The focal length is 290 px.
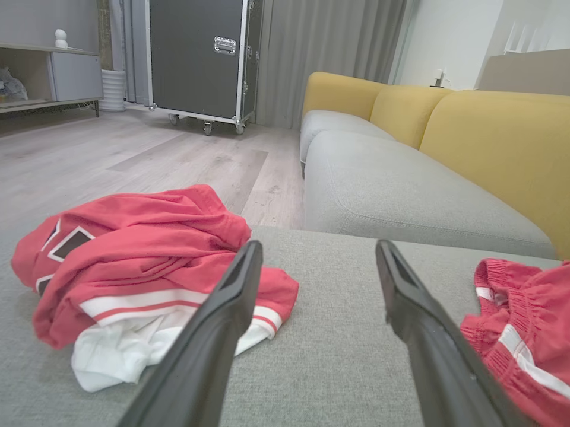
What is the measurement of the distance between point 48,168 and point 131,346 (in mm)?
1642

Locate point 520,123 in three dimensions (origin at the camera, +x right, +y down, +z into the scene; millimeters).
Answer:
(754, -294, 852)

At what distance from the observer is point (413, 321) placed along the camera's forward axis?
0.239 ft

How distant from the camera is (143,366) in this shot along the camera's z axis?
18.1cm

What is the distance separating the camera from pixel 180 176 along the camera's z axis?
158.3 centimetres

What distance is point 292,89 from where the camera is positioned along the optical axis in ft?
11.02

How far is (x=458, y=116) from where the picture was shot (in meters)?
1.22

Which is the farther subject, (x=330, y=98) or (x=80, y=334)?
(x=330, y=98)

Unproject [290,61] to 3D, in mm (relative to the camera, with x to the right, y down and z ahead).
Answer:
(69, -1671, 3254)

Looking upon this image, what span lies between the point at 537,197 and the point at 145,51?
358.3 cm

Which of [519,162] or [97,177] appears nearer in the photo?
[519,162]

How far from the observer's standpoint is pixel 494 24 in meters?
1.47

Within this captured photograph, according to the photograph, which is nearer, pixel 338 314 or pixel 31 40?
pixel 338 314

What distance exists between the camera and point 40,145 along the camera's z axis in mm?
1727

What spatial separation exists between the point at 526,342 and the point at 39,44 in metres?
3.14

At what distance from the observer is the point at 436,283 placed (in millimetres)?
308

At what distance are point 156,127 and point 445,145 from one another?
218.2cm

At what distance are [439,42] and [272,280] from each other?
2609 mm

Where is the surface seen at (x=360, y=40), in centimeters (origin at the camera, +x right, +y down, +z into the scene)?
(82.2, -188.2, 313.1)

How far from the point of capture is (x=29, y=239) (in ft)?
0.77

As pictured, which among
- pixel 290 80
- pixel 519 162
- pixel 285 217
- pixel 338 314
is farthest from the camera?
pixel 290 80

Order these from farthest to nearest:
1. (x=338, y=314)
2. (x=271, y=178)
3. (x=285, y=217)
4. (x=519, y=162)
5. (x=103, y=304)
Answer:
(x=271, y=178)
(x=285, y=217)
(x=519, y=162)
(x=338, y=314)
(x=103, y=304)

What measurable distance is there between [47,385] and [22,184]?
1.45 m
